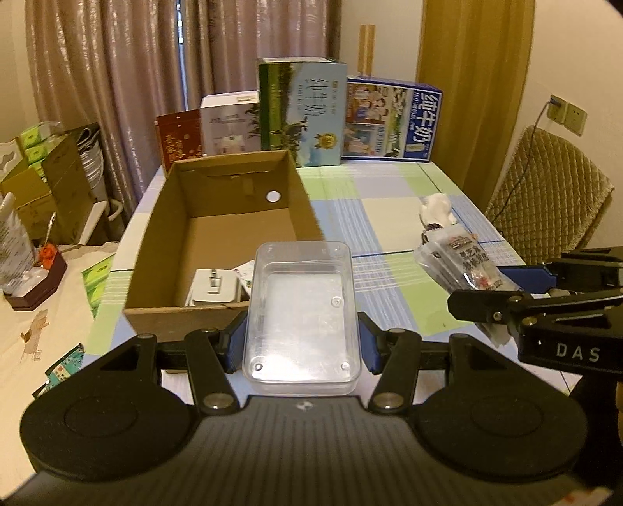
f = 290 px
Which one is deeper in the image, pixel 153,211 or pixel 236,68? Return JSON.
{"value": "pixel 236,68"}
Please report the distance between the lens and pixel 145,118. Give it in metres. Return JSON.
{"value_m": 1.35}
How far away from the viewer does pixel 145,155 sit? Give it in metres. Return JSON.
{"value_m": 1.47}
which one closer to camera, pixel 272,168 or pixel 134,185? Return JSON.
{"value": "pixel 272,168"}
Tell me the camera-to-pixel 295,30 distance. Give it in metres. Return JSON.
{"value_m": 1.23}
